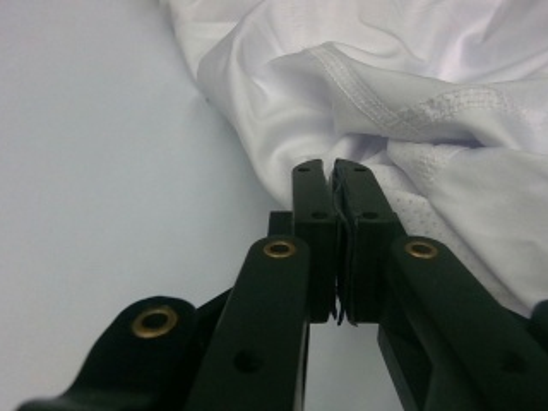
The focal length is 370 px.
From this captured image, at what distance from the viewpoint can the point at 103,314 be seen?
0.487ft

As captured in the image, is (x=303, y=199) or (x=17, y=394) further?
(x=17, y=394)

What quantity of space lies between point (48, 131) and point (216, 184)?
102 millimetres

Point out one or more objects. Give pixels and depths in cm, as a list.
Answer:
- white fabric (494, 129): 10.8 cm

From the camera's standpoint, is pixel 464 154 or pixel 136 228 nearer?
pixel 464 154

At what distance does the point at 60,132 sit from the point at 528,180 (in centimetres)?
21.0

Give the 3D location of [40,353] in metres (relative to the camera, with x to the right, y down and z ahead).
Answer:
(-0.088, 0.056, 0.146)

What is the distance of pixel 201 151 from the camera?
6.99 inches

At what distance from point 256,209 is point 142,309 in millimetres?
97

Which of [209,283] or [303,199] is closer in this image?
[303,199]

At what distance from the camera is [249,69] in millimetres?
140

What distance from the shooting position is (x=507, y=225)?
10.3 cm

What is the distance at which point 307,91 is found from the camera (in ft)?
0.44

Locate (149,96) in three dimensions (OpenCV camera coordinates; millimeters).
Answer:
(-65, -58, 201)

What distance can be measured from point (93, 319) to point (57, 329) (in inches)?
0.57

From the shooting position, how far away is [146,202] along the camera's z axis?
6.68 inches

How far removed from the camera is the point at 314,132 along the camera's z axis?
134 millimetres

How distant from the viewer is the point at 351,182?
0.313ft
